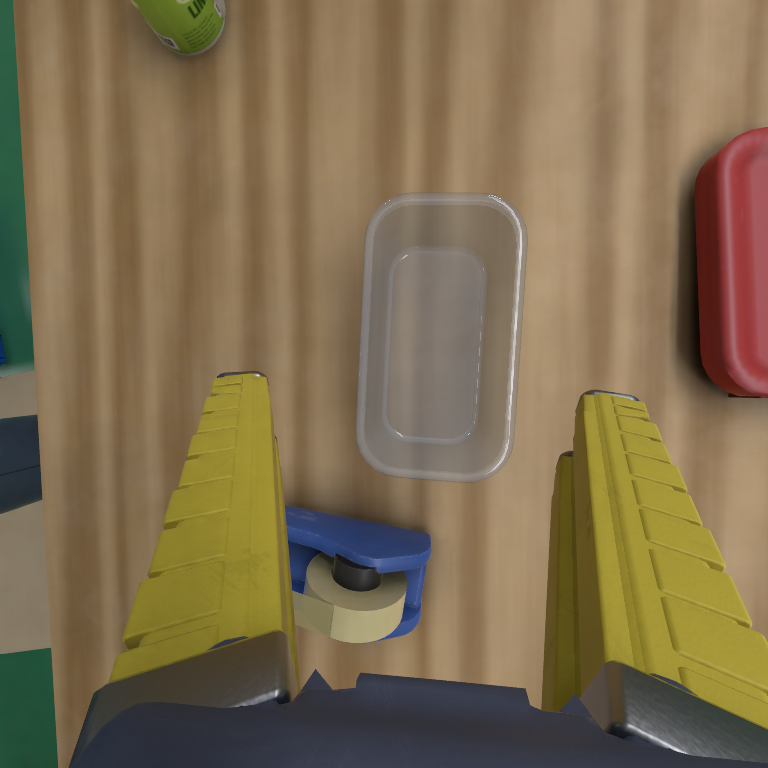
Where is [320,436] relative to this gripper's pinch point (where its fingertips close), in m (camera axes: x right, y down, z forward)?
(-0.064, 0.024, 0.115)

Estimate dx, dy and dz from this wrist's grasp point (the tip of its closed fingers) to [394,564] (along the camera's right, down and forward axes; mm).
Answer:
(-8, 97, 68)

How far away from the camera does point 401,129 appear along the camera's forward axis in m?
0.246

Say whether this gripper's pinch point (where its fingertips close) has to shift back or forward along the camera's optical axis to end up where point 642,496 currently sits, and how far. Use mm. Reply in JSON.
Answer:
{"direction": "back", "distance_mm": 65}

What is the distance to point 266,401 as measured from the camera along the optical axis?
0.117 m

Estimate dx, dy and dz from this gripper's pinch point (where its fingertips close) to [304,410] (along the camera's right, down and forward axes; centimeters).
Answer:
(-7.6, 0.3, 11.5)

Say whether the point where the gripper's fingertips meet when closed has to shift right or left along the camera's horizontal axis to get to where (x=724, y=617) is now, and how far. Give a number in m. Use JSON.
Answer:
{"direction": "right", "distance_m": 0.043}

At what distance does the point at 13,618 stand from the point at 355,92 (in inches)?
70.35

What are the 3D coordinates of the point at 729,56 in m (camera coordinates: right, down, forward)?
(0.231, -0.219, 0.225)

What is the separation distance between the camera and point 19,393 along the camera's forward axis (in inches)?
42.56

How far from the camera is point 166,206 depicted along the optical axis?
0.264 metres

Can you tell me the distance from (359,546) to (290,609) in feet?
0.464

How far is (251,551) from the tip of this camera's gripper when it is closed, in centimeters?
9.0

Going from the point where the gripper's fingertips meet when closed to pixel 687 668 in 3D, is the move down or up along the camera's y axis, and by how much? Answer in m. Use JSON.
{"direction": "down", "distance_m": 0.025}

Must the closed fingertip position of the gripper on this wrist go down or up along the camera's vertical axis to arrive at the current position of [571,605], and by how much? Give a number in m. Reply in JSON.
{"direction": "down", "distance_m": 0.041}

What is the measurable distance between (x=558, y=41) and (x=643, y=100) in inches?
2.82

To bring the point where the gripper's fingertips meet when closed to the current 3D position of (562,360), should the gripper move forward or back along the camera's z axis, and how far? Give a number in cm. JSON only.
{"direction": "forward", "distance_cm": 9.6}

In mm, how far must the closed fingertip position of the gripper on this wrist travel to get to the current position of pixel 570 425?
155

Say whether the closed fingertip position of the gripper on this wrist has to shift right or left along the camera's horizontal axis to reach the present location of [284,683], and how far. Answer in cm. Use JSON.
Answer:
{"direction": "left", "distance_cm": 2.8}

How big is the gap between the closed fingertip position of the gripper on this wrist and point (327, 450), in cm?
13.3
